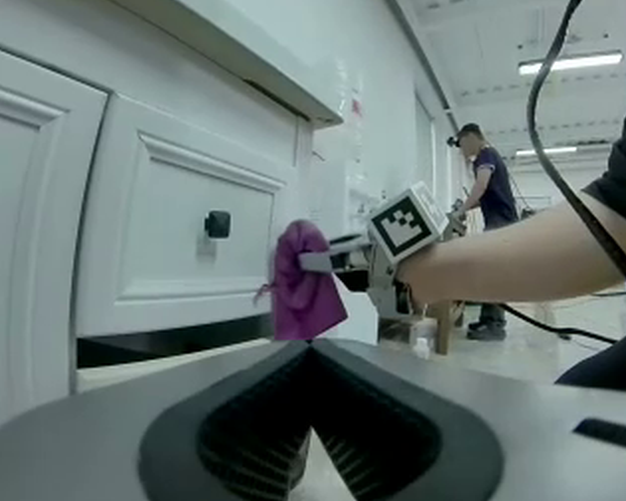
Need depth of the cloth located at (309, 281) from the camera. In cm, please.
41.3
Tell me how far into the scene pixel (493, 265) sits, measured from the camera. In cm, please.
30.0
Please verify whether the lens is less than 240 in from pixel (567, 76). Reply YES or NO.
YES.
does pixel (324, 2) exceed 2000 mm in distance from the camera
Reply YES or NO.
NO.
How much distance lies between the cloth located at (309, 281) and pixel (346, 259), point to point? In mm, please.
69
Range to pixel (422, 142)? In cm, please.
357.3
